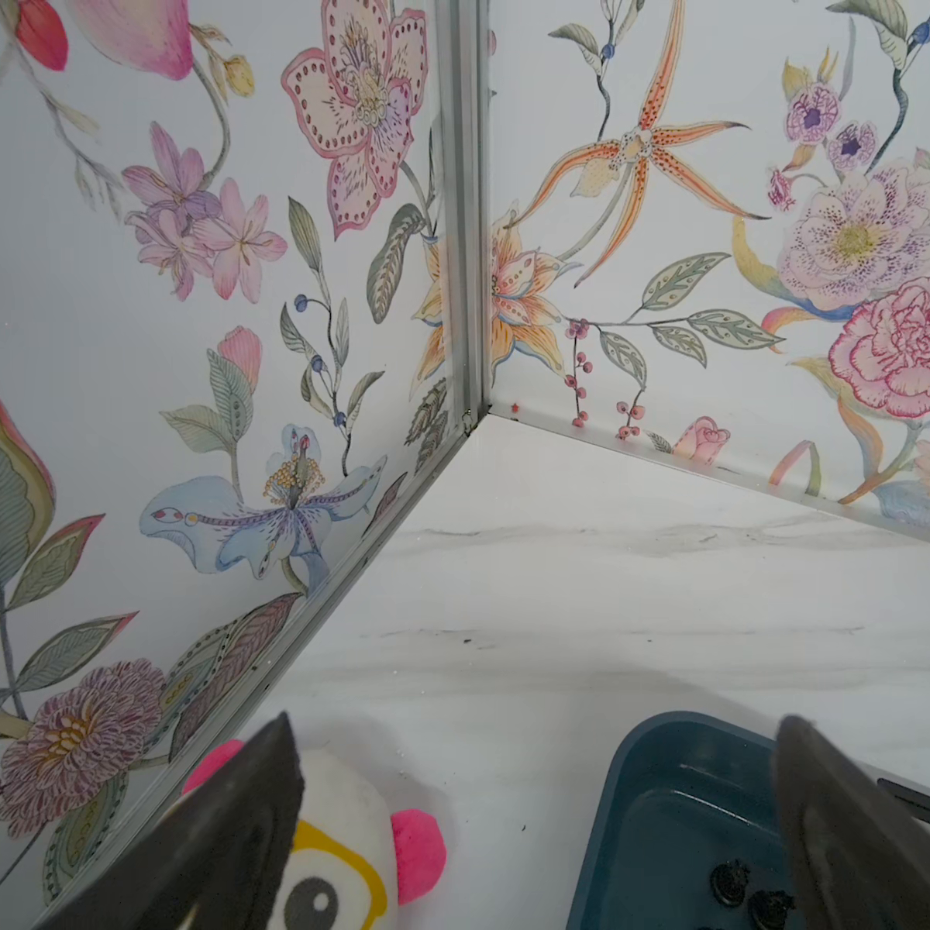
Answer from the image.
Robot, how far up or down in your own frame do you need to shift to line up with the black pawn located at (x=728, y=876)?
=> Down 0.234 metres
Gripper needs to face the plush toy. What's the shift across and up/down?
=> Left 0.078 metres, down 0.181 metres
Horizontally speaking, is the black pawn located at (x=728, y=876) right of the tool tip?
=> Yes
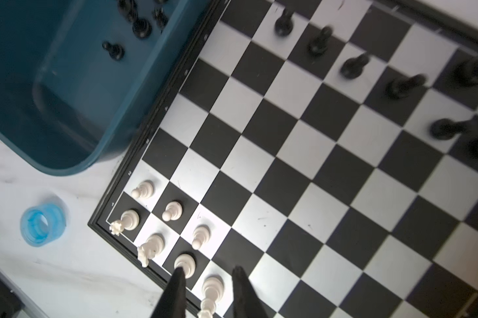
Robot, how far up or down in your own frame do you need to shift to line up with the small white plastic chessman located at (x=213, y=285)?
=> Down 0.100 metres
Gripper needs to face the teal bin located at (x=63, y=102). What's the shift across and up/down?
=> Left 0.163 metres, up 0.023 metres
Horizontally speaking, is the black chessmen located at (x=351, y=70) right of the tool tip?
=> Yes
